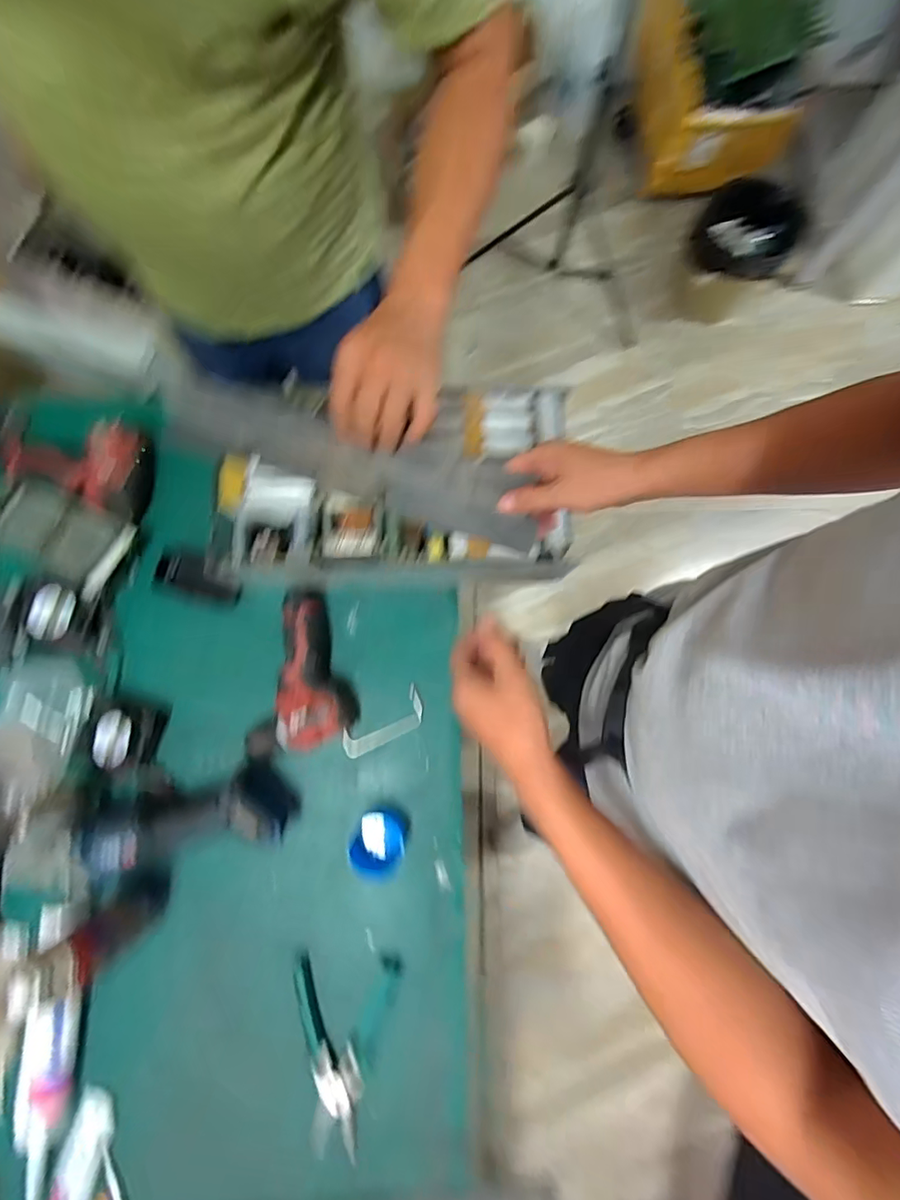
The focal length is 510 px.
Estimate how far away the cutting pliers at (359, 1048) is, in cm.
59.0
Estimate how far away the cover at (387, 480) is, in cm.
50.3
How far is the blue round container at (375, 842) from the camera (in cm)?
61.9
